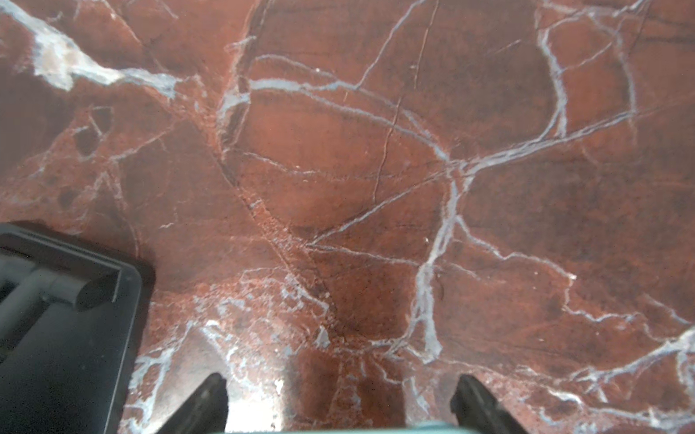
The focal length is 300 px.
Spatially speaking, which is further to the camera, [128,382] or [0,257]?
[128,382]

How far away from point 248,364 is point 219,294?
0.033 meters

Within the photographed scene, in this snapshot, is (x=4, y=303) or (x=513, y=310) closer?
(x=4, y=303)

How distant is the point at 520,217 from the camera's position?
134 millimetres

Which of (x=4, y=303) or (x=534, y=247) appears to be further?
(x=534, y=247)

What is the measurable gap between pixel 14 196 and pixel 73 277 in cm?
6.0

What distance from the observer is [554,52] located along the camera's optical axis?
0.130 m

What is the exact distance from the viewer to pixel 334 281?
135mm

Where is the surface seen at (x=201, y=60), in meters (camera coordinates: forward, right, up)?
(0.127, -0.063, 0.063)

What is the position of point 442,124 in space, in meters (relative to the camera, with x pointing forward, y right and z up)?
(0.131, 0.041, 0.037)

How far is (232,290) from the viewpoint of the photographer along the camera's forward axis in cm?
13.4

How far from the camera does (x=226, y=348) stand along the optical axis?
13.6 cm

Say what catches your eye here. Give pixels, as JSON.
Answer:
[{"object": "empty black phone stand", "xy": [37, 331]}]

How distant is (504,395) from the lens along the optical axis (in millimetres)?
140

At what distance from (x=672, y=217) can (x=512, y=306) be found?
77mm

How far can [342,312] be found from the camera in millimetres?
136

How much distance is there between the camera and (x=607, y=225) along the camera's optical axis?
0.445 ft

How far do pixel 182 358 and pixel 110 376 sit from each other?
0.029 meters
